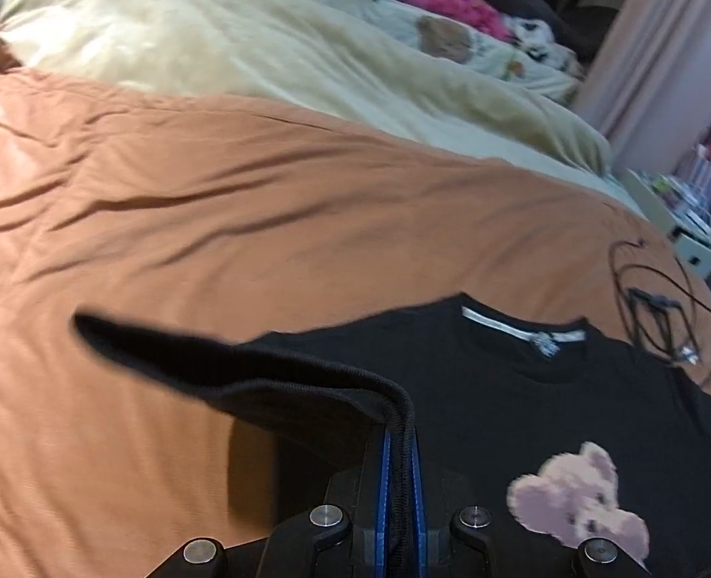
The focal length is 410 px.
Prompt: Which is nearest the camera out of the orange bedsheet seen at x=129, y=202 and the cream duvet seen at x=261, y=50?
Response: orange bedsheet

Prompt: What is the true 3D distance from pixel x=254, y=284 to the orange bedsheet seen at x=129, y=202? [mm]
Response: 158

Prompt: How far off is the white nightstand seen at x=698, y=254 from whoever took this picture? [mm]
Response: 1134

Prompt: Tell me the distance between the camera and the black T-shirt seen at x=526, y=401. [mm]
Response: 328

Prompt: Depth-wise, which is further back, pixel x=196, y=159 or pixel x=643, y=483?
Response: pixel x=196, y=159

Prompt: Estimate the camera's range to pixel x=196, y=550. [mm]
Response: 63

